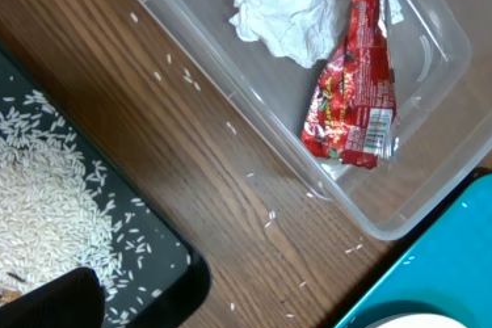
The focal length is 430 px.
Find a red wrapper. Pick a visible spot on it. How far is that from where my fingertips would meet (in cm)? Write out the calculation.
Where the fingertips would meet: at (302, 292), depth ≈ 9.5 cm
Red wrapper: at (350, 118), depth ≈ 31.4 cm
Ahead = object depth - fingertip depth = 31.4 - 9.5 = 21.9 cm
Right of the fingertips ≈ 3.3 cm
Down from the fingertips ≈ -5.1 cm
Distance = √(ahead² + right² + down²) = √(21.9² + 3.3² + (-5.1)²) = 22.7 cm
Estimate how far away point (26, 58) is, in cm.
26.2
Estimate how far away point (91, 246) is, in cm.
28.0
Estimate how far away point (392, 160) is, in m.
0.340
